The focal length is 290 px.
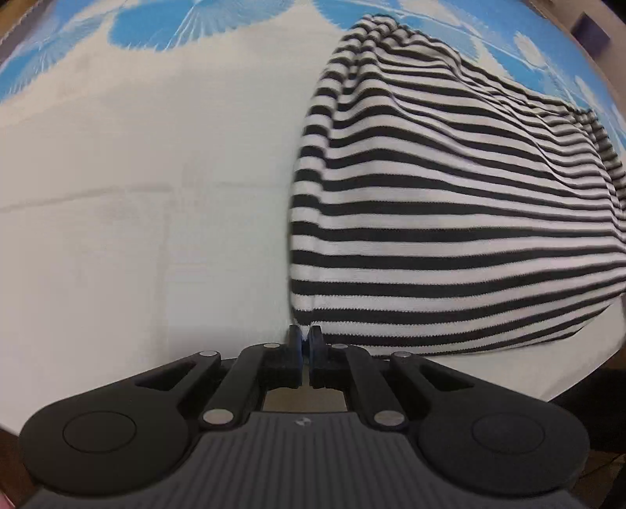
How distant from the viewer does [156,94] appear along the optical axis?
0.758ft

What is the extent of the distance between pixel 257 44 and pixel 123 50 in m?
0.184

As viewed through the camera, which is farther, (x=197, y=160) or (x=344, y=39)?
(x=344, y=39)

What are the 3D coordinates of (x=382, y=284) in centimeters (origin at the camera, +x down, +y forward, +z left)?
(1.5, 19.1, -5.1)

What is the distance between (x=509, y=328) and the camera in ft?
0.635

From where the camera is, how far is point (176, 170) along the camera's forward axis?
0.213m

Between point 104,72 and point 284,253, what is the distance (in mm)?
326

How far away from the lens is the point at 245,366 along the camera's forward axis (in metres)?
0.088

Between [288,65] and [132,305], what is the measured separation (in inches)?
10.70

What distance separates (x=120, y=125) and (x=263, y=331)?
0.777 ft

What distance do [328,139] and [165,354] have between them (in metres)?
0.206

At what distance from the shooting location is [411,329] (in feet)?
0.615

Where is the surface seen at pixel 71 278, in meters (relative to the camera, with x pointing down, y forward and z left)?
(0.013, 0.180, 0.190)

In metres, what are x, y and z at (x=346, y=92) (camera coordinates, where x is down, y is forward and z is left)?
(-0.160, 0.241, -0.037)

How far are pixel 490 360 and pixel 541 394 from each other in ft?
0.312

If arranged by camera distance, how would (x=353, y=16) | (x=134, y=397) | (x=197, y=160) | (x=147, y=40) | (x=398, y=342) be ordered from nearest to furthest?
(x=134, y=397), (x=398, y=342), (x=197, y=160), (x=147, y=40), (x=353, y=16)

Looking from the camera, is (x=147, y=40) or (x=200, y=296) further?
(x=147, y=40)

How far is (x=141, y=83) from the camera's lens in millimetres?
233

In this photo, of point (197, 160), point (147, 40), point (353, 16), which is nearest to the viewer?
point (197, 160)

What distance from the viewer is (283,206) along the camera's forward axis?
8.47 inches

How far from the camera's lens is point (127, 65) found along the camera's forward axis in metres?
0.239

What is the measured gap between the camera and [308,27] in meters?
0.282

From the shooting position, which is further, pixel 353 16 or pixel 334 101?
pixel 353 16
